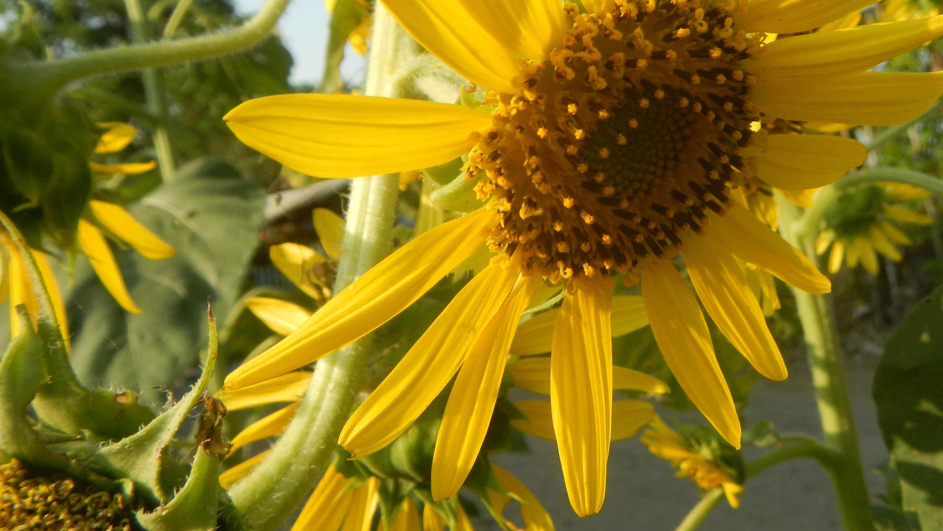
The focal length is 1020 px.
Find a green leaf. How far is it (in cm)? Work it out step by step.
Position in the image: (173, 282)
Endpoints: (98, 384), (239, 176)
Size in pixels = sqrt((239 - 98)**2 + (384 - 176)**2) = 251 px
Actual size ~ 8.0 cm
Depth = focal length * actual size / size in pixels = 1020 * 8.0 / 251 = 32.5 cm
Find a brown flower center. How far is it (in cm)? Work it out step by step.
Position in the image: (619, 136)
Endpoints: (517, 254), (726, 10)
Size in pixels = sqrt((726 - 517)**2 + (254 - 10)**2) = 321 px
Actual size ~ 6.3 cm
Depth = focal length * actual size / size in pixels = 1020 * 6.3 / 321 = 20.0 cm
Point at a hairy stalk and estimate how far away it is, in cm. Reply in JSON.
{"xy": [136, 3], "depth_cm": 48.4}
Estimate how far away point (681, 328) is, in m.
0.206
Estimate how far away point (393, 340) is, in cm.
20.3
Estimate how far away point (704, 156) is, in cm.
20.9
